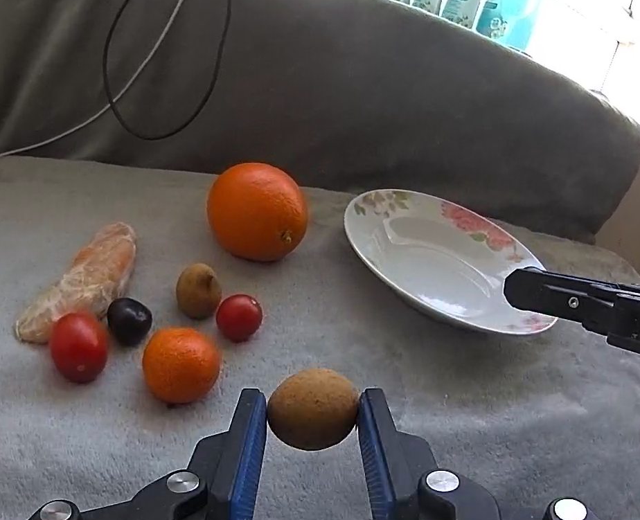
Out of point (39,48) and point (309,449), closest to the camera is point (309,449).
The camera's distance to point (357,396) comes out to 4.7 in.
The distance of point (357,396) from point (27,374) is about 6.2 in.
Along the camera's viewing axis, point (27,374) is 6.4 in out.
Point (388,453) appears at a camera distance of 3.3 in.
